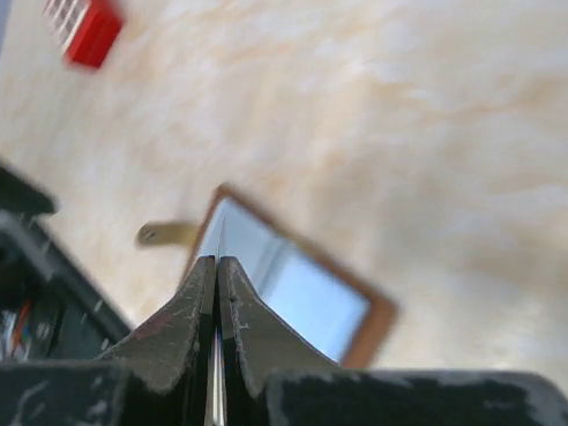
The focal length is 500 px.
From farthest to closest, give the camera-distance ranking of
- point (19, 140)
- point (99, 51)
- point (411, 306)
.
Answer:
point (19, 140), point (99, 51), point (411, 306)

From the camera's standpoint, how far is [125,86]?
454 millimetres

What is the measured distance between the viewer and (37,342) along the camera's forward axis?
531mm

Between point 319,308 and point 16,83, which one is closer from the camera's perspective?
point 319,308

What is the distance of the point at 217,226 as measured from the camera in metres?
0.37

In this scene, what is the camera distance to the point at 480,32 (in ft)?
0.84

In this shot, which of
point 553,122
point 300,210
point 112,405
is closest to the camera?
point 112,405

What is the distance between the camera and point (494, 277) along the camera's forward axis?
9.85 inches

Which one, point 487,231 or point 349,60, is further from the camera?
point 349,60

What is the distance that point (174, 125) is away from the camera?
406mm

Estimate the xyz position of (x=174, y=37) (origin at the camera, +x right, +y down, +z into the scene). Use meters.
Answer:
(-0.092, -0.148, 0.409)

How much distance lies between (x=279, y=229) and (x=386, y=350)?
3.97 inches

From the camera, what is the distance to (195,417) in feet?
0.20

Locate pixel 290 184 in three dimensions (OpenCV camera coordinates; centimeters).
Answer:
(0.3, -1.9, 32.9)

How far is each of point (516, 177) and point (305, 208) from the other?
0.402 ft

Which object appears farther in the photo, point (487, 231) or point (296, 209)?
point (296, 209)

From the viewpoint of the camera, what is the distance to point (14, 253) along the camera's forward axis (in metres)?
0.56

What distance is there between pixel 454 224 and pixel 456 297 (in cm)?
3.6

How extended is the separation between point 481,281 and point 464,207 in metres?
0.04

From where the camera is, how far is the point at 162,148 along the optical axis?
41.5 centimetres

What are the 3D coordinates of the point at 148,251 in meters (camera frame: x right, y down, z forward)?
(-0.118, 0.033, 0.423)

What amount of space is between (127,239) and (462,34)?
0.32 metres

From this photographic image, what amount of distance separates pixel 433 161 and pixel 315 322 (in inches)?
4.51
